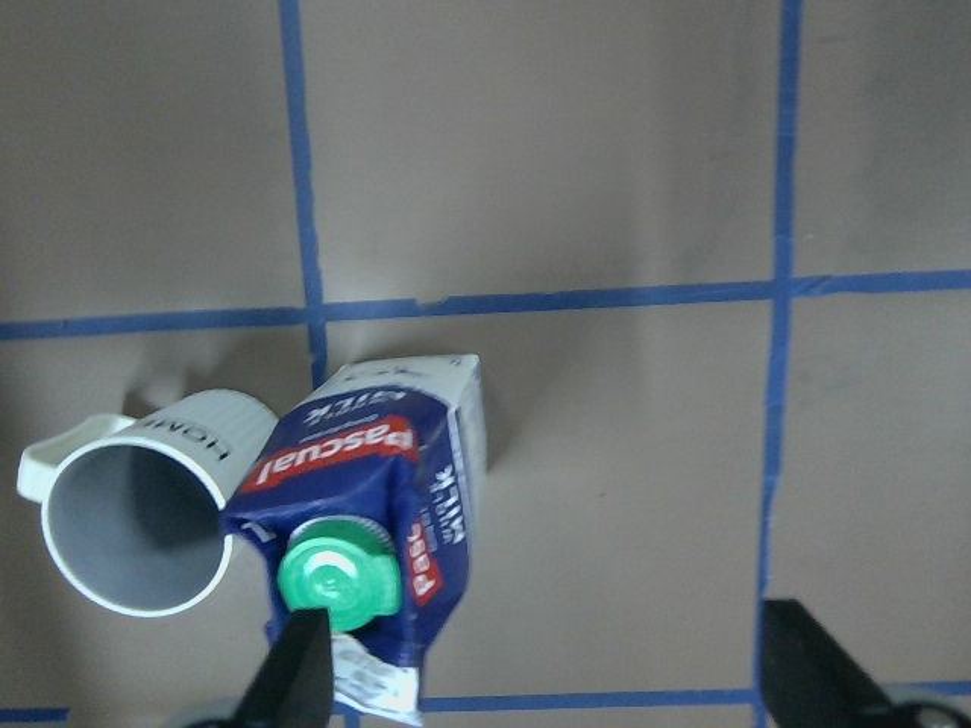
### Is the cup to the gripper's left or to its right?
left

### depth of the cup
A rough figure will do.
around 35cm

